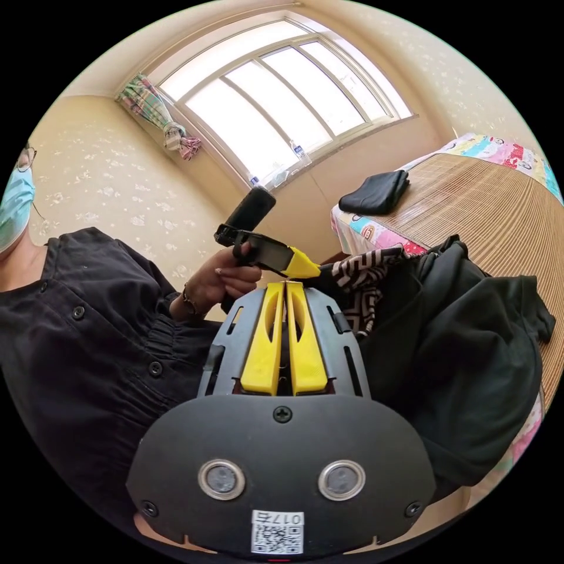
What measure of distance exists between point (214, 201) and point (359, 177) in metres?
1.414

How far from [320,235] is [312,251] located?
0.632 feet

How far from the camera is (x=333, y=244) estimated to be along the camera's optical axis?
1.589 metres

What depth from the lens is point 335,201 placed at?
1361 millimetres

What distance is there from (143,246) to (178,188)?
0.783 m

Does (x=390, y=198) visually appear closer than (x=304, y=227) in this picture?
Yes

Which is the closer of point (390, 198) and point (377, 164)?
point (390, 198)

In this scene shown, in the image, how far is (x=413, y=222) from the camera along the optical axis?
0.421 metres

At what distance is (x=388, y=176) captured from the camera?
2.040 feet

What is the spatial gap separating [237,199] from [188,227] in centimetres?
66.3

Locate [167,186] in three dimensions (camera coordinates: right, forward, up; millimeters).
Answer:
(-849, 914, 760)

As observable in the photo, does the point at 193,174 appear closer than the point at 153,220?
No

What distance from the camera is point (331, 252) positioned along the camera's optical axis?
5.362 feet

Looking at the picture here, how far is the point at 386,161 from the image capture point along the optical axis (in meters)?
1.089

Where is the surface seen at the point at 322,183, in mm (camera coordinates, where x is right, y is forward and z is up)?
(388, 1289, 956)

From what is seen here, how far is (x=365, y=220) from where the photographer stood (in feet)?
2.068

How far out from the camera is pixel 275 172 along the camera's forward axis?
4.511 feet

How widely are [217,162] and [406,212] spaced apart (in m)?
1.557

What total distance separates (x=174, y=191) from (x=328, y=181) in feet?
4.308

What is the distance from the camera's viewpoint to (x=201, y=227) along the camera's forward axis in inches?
42.63

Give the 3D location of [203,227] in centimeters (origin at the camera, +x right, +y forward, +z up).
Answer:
(-57.7, 109.8, 44.9)
